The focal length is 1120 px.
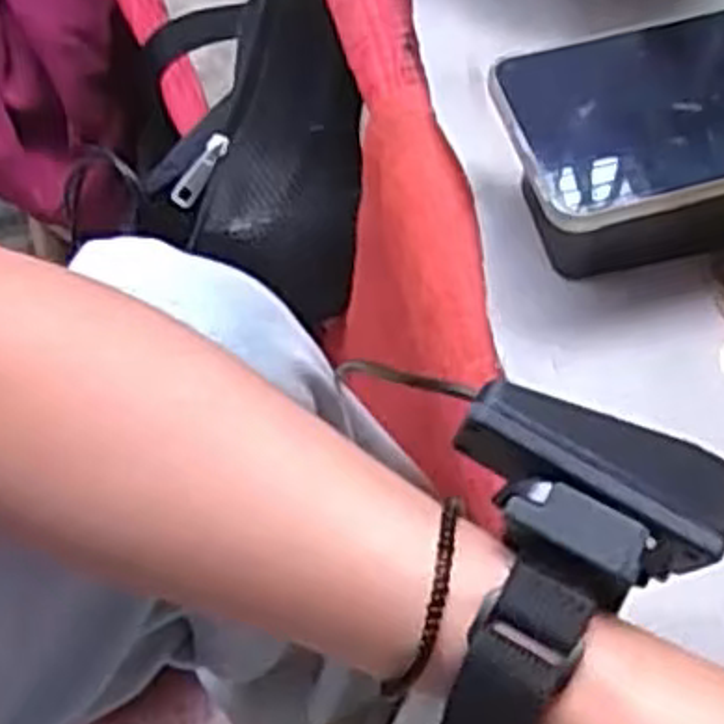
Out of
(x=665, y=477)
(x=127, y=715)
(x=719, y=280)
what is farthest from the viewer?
(x=127, y=715)

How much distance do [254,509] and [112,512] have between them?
35 millimetres

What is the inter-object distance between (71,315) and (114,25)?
718 millimetres

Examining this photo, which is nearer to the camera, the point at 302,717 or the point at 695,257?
the point at 695,257

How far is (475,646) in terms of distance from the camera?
264 mm

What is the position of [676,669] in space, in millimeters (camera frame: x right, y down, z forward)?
(76, 74, 271)

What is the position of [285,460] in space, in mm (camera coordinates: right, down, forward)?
(-19, 24, 283)

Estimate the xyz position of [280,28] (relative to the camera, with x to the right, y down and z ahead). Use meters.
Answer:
(-0.048, -0.196, 0.655)

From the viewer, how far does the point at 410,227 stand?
18.05 inches

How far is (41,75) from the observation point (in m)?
0.96

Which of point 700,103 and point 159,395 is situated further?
point 700,103

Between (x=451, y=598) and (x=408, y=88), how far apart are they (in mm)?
265

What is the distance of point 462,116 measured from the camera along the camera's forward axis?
458 mm

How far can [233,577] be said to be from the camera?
0.28m

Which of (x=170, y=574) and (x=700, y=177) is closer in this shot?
(x=170, y=574)

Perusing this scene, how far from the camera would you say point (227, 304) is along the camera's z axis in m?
0.37

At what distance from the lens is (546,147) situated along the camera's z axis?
392mm

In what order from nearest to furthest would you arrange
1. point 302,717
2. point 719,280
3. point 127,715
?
point 719,280
point 302,717
point 127,715

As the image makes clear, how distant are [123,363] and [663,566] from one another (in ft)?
0.47

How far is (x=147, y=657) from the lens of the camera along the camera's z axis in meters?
0.41

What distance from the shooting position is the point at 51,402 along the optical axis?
0.28 metres

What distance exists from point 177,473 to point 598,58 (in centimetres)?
23.5
